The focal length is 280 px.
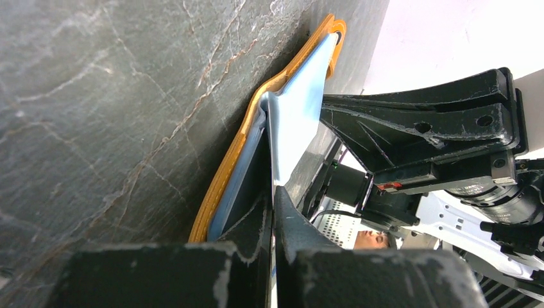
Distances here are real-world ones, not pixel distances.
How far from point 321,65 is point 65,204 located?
0.148m

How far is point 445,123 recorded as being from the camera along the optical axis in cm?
17.5

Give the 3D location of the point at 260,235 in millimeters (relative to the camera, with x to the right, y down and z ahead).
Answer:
(-5, 23, 81)

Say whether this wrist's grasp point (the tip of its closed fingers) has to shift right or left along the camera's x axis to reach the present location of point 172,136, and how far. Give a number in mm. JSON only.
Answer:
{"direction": "left", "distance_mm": 30}

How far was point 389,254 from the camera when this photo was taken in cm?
3.3

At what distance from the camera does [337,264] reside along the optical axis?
32 mm

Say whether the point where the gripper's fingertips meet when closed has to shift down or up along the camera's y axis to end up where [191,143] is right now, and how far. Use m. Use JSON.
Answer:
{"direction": "up", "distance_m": 0.023}

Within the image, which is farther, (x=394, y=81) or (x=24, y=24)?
(x=394, y=81)

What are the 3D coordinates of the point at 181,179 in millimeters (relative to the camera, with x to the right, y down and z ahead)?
(-34, 9, 99)

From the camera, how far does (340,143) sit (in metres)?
0.510

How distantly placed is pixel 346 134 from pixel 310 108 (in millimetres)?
53

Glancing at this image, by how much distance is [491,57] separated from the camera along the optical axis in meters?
0.534

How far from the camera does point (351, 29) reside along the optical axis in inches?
10.96

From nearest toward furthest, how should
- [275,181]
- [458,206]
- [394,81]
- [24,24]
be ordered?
[24,24] < [275,181] < [458,206] < [394,81]

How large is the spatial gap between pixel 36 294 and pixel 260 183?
0.088 meters

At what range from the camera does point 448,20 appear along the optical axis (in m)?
0.531

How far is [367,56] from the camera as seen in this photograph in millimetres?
507

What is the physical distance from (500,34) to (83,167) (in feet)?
2.233

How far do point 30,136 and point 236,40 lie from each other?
0.226 ft

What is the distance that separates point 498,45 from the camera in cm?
52.0

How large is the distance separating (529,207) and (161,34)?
287mm

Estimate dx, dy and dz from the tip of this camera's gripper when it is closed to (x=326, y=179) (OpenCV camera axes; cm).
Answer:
(8.4, 2.1, 30.3)

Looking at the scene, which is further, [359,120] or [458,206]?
[458,206]

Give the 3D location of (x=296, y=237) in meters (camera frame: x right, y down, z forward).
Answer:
(0.006, 0.023, 0.079)

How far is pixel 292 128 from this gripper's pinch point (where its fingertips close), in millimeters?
41

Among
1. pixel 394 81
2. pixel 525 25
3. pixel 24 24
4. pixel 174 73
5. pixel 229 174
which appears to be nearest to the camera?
pixel 24 24
